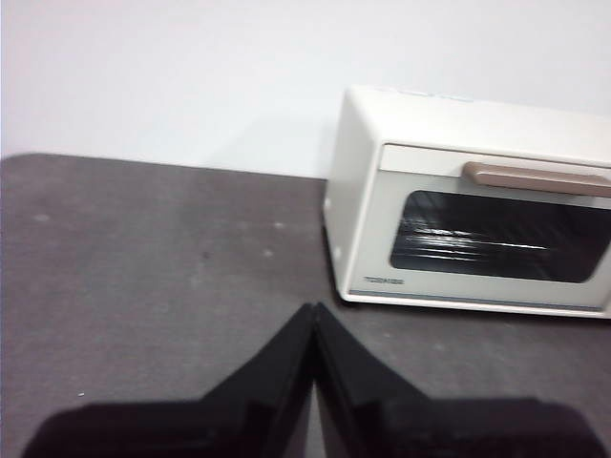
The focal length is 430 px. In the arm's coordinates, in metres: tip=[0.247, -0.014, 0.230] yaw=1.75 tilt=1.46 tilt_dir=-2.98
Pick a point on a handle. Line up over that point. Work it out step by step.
Handle: at (484, 174)
Spot straight below the gripper: below the image
Offset right in the image: about 0.143 m
Offset up in the image: about 0.242 m
Image right, in the arm's axes = (cos(yaw), sin(yaw)) = (cos(1.75), sin(1.75)) = (-0.178, 0.984)
Image up, in the arm's axes = (-sin(yaw), cos(yaw)) = (-0.984, -0.178)
Move = offset right * image right + offset up * image up = 0.143 * (-0.178, 0.984) + 0.242 * (-0.984, -0.178) = (-0.264, 0.098) m
New position = tip + move = (0.247, -0.014) + (-0.264, 0.098) = (-0.017, 0.084) m
Distance to move = sqrt((-0.264)^2 + 0.098^2) = 0.282 m
Lined up to begin with (within 0.02 m)? 0.282 >= 0.02, so no
